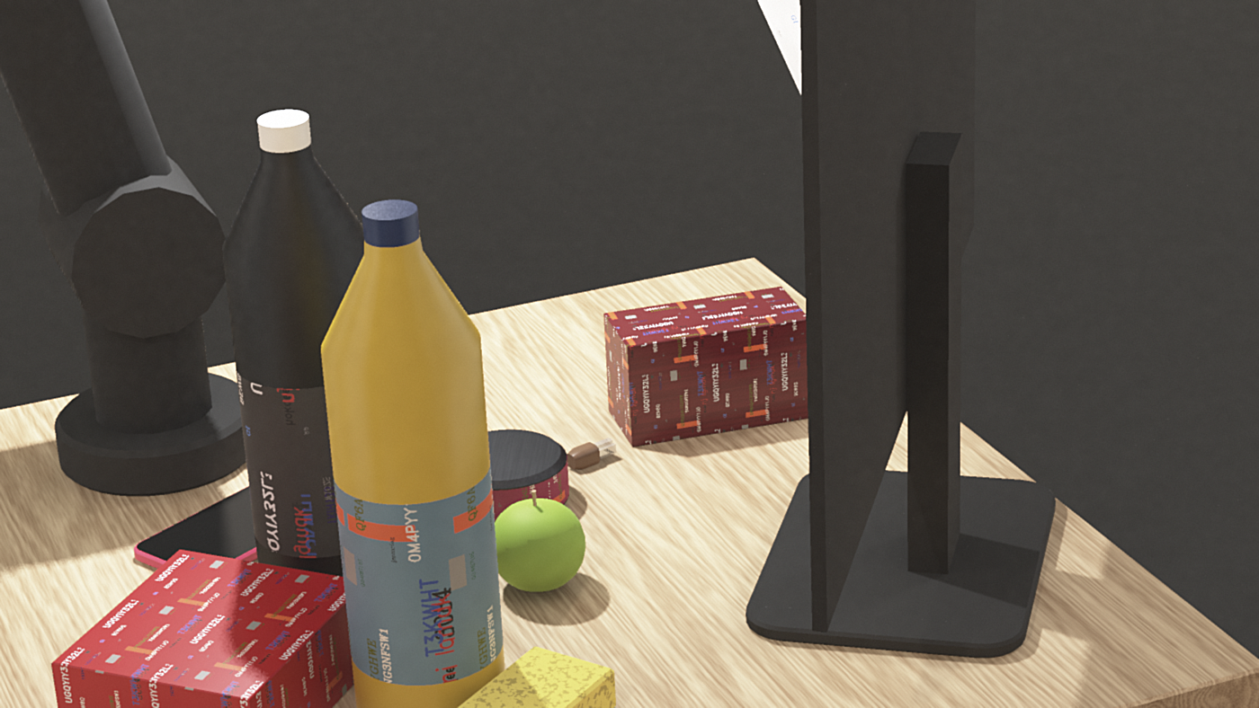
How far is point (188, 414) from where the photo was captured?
6.215 feet

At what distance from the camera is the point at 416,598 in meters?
1.535

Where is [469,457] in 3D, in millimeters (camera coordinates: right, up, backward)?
(-88, -57, -1519)

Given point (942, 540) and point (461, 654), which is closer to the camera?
point (461, 654)

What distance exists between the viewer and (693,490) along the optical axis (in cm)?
185.0

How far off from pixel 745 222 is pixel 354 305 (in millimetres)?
2908

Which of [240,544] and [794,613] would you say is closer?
[794,613]

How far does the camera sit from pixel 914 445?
1678mm

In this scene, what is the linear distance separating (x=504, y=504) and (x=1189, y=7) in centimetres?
374.9

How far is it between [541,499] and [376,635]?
0.209 metres

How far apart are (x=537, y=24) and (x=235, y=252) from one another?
3.778 meters

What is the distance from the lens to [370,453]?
1502 millimetres

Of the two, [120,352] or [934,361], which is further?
[120,352]

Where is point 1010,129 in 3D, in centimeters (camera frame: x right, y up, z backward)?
(65.0, 38.3, -470.9)

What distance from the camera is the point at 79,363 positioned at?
157.00 inches

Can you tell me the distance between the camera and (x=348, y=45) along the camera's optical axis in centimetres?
530.5

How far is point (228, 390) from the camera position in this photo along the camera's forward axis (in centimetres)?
194.6

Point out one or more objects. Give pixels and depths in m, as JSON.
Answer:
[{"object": "monitor", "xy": [893, 356], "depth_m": 1.611}, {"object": "plug", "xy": [590, 454], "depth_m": 1.881}]
